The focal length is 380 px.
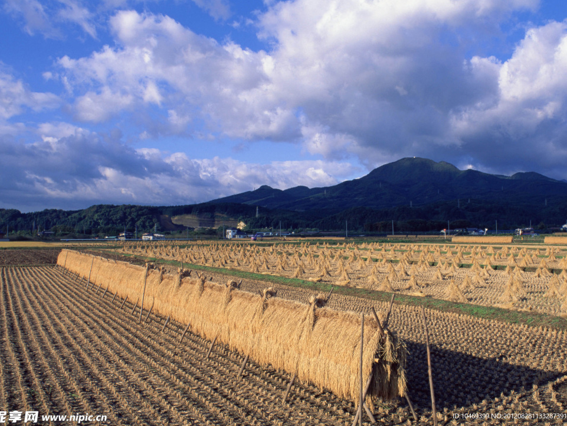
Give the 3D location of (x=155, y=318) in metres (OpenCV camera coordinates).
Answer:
(-4.17, 3.45, 12.23)

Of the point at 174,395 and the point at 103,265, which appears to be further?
the point at 103,265

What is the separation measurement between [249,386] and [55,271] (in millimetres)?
26275

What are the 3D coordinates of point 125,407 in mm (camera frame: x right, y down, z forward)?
(-2481, 3050, 5890)

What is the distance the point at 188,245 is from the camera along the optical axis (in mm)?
53341

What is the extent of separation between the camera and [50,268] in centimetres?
2985

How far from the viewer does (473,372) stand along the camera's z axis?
7.15 m

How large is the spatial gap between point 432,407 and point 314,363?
6.24 ft

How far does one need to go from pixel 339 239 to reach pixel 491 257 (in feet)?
120

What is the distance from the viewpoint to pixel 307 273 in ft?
74.5

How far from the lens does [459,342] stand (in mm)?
9082

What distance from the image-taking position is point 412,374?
709cm

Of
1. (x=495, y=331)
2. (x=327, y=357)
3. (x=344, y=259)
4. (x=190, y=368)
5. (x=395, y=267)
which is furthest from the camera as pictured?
(x=344, y=259)

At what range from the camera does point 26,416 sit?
5538 millimetres

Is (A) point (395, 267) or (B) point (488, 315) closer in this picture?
(B) point (488, 315)

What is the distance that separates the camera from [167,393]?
21.0 feet

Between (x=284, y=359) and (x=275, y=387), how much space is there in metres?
0.53

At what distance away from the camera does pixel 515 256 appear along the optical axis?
99.7 feet

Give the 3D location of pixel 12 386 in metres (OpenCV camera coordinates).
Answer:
(-4.84, 3.09, 6.70)

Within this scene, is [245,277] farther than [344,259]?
No

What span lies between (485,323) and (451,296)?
2.83 metres

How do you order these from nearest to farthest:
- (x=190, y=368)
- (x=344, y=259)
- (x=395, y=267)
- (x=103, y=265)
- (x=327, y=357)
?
(x=327, y=357) → (x=190, y=368) → (x=103, y=265) → (x=395, y=267) → (x=344, y=259)

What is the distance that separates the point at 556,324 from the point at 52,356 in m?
12.7
